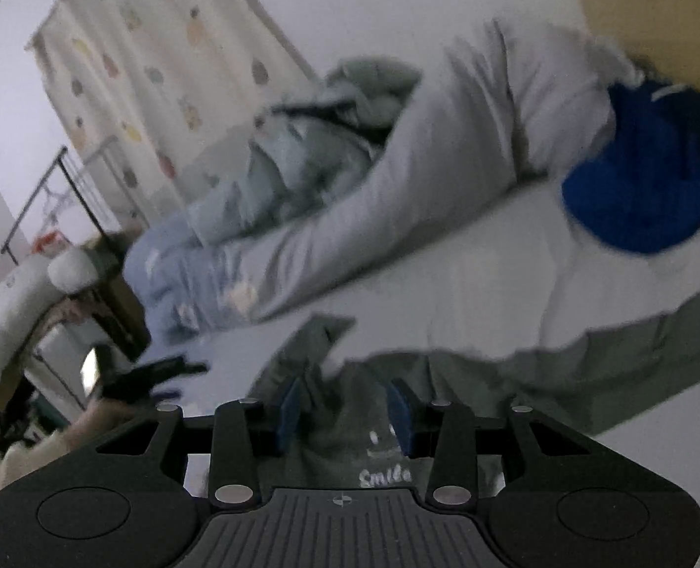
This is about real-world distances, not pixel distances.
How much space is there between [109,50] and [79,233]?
0.879 meters

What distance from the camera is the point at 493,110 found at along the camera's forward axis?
2.055ft

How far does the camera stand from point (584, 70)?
1.666 feet

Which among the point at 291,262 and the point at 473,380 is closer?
the point at 473,380

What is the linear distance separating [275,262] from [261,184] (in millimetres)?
188

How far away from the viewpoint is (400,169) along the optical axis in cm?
64.3

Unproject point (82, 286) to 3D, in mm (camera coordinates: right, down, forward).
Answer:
(-990, 1, 1127)

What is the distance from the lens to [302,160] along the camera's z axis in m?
0.691

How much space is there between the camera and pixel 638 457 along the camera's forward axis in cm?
21.3

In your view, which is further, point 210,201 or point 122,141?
point 122,141

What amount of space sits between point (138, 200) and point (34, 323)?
680 millimetres

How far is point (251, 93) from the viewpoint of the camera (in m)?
1.103

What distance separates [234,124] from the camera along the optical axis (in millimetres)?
1166

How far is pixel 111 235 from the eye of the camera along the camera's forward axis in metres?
1.414

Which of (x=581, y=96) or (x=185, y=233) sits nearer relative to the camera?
(x=581, y=96)

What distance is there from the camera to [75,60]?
3.535 ft

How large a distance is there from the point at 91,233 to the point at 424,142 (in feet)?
5.017

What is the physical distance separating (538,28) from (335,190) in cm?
54.6

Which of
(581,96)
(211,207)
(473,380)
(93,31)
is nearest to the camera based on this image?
(473,380)

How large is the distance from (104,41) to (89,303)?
3.550 ft

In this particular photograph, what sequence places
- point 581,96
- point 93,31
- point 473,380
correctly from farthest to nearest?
point 93,31, point 581,96, point 473,380

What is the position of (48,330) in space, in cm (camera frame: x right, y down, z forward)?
(-113.2, 16.6, 105.7)

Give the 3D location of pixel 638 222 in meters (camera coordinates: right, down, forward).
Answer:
(0.417, -0.093, 0.418)
